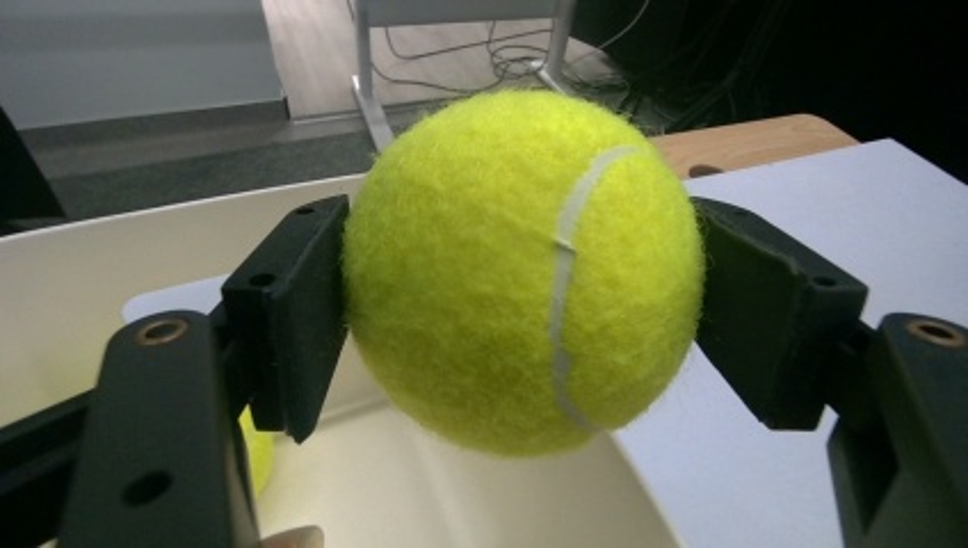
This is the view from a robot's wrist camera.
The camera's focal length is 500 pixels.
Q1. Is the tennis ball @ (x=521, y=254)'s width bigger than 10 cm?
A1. no

